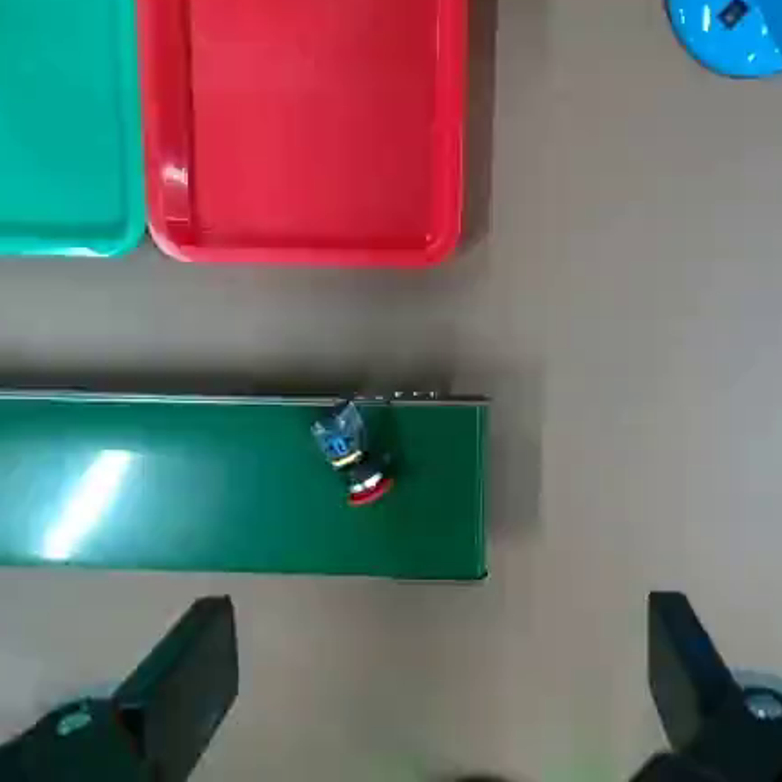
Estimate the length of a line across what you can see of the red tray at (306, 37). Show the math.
Physical size ≈ 25.9 cm
Edge pixels: (143, 90), (463, 90)
Size in the image = 463 - 143 = 320 px
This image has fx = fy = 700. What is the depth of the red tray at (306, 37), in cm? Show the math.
Distance = focal length · physical size / size in the image = 700 · 25.9 / 320 = 56.7 cm
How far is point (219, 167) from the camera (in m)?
0.60
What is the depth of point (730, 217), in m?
0.60
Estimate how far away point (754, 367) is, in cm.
62.7
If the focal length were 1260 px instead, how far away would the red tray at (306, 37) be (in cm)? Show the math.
Distance = focal length · physical size / size in the image = 1260 · 25.9 / 320 = 102.0 cm
